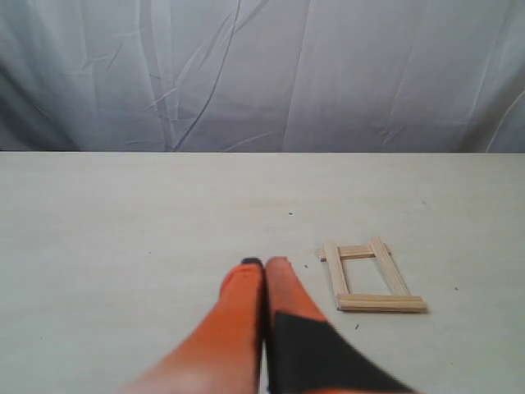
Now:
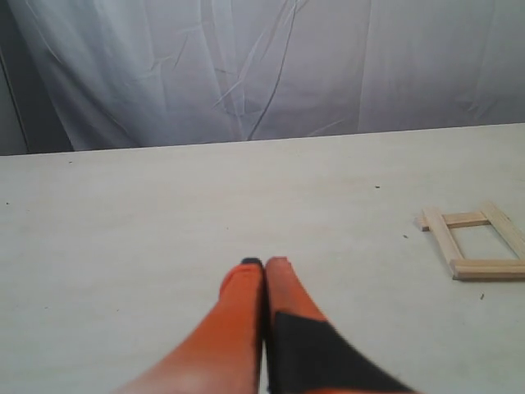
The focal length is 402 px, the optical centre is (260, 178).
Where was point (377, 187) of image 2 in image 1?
[291, 214]
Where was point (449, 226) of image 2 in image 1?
[341, 258]
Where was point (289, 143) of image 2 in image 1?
[217, 158]
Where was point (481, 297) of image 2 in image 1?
[356, 327]
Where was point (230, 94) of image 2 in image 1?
[164, 100]
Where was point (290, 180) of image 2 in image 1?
[215, 201]
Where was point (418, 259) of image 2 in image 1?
[313, 290]
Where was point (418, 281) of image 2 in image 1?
hidden
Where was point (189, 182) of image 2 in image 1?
[118, 198]
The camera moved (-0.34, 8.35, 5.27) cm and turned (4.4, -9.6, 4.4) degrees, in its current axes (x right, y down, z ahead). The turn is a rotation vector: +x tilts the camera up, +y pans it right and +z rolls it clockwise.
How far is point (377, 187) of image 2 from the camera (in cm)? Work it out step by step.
Match in image 1: (291, 214)
Lens distortion: small
Without the rotation = (291, 214) rotated by (-4.4, 9.6, -4.4) degrees = (365, 242)
Shift in y = 242 - 187 = 55 px
Pixels from centre = 242 - 178 = 64 px
Depth = (focal length * move down - pixels from centre * move ahead) / shift = (402 * 8.35 - 64 * 5.27) / 55 = (3356.7 - 337.28) / 55 = 3019.42 / 55 = 54.9 cm
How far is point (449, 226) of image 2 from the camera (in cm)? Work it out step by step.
Match in image 1: (341, 258)
Lens distortion: small
Without the rotation = (341, 258) rotated by (-4.4, 9.6, -4.4) degrees = (424, 286)
Shift in y = 286 - 226 = 60 px
Pixels from centre = 286 - 178 = 108 px
Depth = (focal length * move down - pixels from centre * move ahead) / shift = (402 * 8.35 - 108 * 5.27) / 60 = (3356.7 - 569.16) / 60 = 2787.54 / 60 = 46.5 cm
